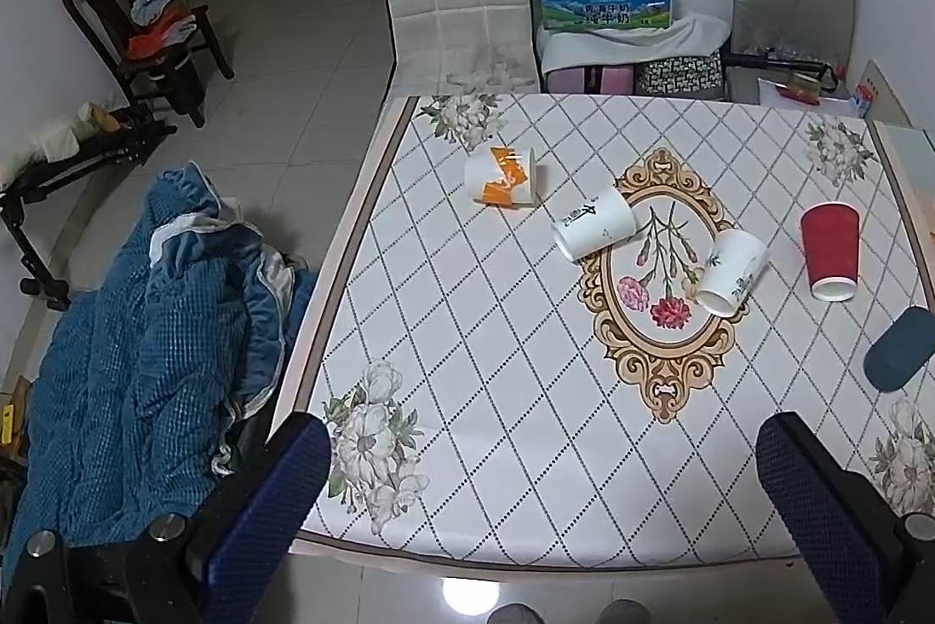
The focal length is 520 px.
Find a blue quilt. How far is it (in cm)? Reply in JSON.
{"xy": [179, 346], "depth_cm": 86.2}
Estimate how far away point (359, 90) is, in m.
2.113
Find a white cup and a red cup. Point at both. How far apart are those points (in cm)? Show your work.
White cup: pixel (605, 219), depth ≈ 64.6 cm
Red cup: pixel (832, 223), depth ≈ 61.8 cm
Gap across the image ≈ 30.9 cm
Depth gap = 64.6 - 61.8 = 2.8 cm
Total distance = sqrt(gap across the image^2 + depth gap^2) = sqrt(30.9^2 + 2.8^2) = 31.0 cm
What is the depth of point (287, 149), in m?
1.932
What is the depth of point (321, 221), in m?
1.710
